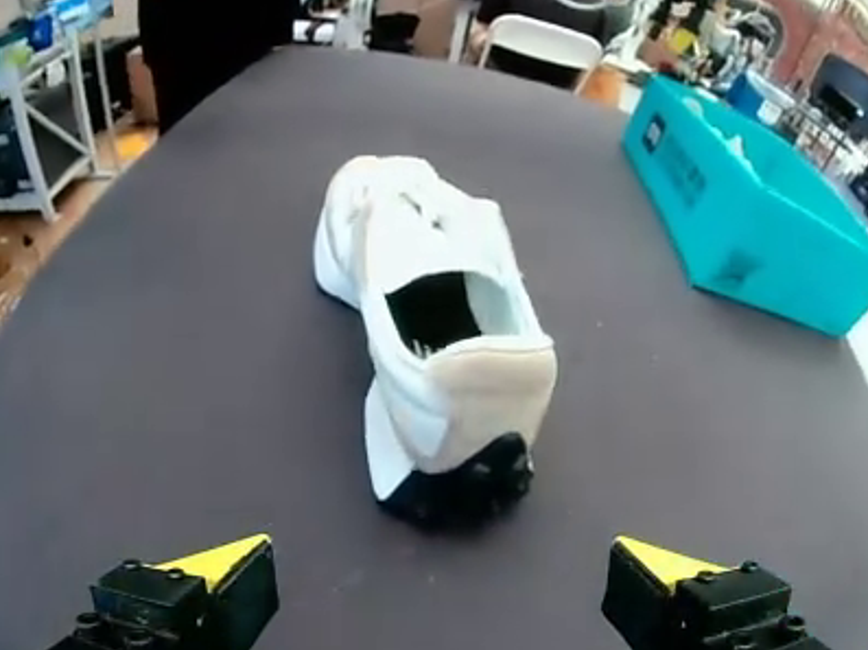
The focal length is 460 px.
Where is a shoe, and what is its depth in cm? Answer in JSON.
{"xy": [414, 250], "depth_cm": 22.5}
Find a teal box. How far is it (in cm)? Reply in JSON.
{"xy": [764, 233], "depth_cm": 36.6}
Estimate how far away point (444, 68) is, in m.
0.72
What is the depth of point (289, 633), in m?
0.20
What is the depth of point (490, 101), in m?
0.65
